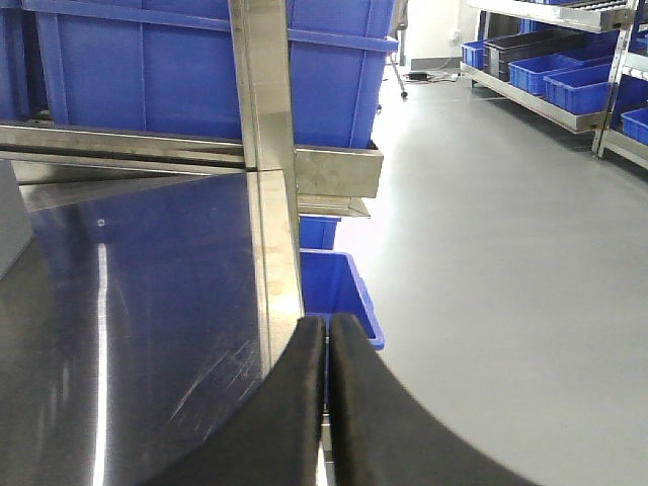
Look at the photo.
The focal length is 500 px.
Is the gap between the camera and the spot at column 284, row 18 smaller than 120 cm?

Yes.

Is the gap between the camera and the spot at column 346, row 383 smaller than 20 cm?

Yes.

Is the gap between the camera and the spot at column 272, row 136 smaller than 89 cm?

Yes.

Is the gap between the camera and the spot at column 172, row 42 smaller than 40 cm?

No.

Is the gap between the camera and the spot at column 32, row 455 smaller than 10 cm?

No.

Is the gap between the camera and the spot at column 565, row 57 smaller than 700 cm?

Yes.

